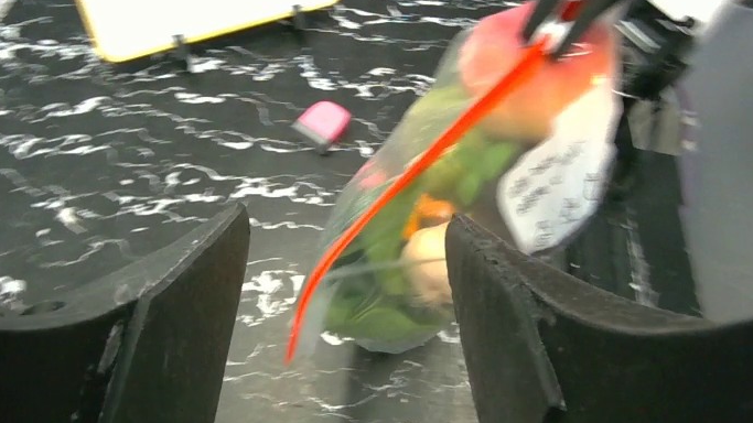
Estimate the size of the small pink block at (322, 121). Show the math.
True size: about 4.8 cm
Endpoints: (308, 108), (339, 137)
Apparent size = sqrt((339 - 308)^2 + (137 - 108)^2) = 42 px
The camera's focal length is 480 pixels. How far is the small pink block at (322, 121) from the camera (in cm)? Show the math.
Depth = focal length * true size / apparent size = 480 * 4.8 / 42 = 54.9 cm
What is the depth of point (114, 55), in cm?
54.3
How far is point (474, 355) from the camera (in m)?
0.12
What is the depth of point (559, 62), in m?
0.22
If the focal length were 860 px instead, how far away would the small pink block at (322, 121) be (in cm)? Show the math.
Depth = focal length * true size / apparent size = 860 * 4.8 / 42 = 98.3 cm
